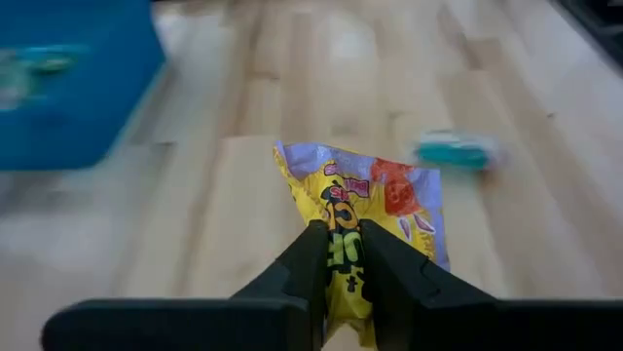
| point <208, 70> to point <39, 303> depth separation (cm) | 13.1 |
| point <559, 271> depth estimate (cm) | 16.6 |
| point <445, 276>-to-point <519, 48> depth gap (cm) | 22.0 |
| point <283, 104> z distance from camera (cm) | 27.3 |
